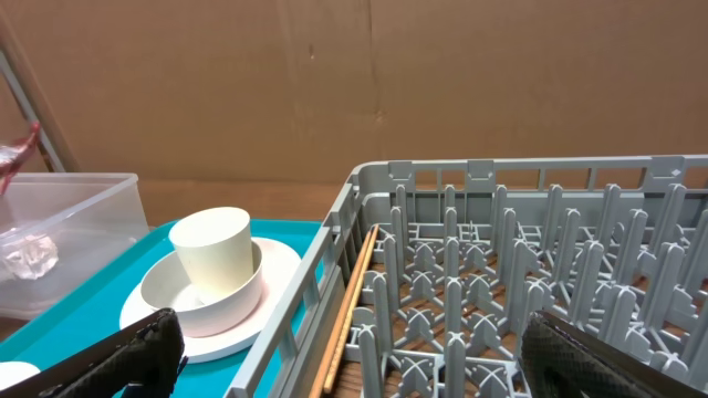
Of point (64, 352) and point (149, 215), the camera is farther from point (149, 215).
Of point (410, 104) and point (584, 210), the shallower in depth is point (584, 210).
A straight line from point (242, 357) to point (584, 210) would be 39.8 centimetres long.
The scene depth at point (601, 137) is 51.7 centimetres.
Of point (242, 357) and point (93, 354), the one farther from the camera is point (242, 357).
